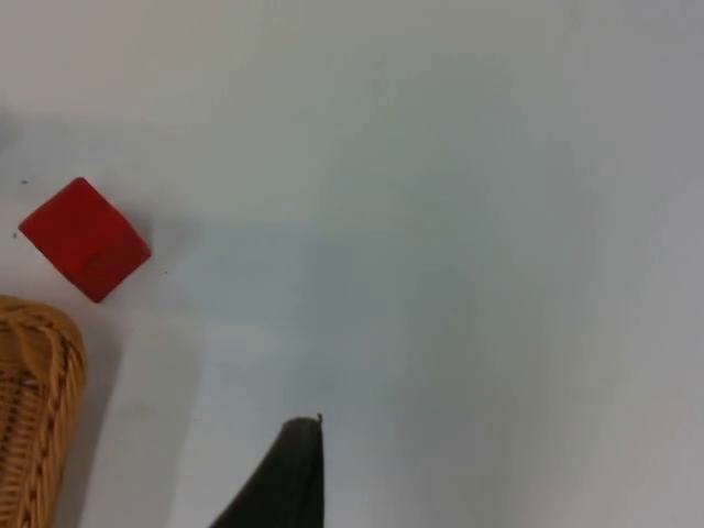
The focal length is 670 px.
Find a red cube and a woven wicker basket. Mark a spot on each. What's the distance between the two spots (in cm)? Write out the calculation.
Red cube: at (79, 231), depth ≈ 40.6 cm
Woven wicker basket: at (42, 360), depth ≈ 39.7 cm
Gap in the image plane ≈ 7.9 cm
Depth gap = 40.6 − 39.7 = 0.9 cm
Total distance = √(gap in the image plane² + depth gap²) = √(7.9² + 0.9²) = 8.0 cm
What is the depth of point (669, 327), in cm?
42.8
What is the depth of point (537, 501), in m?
0.390
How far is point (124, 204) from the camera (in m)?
0.468
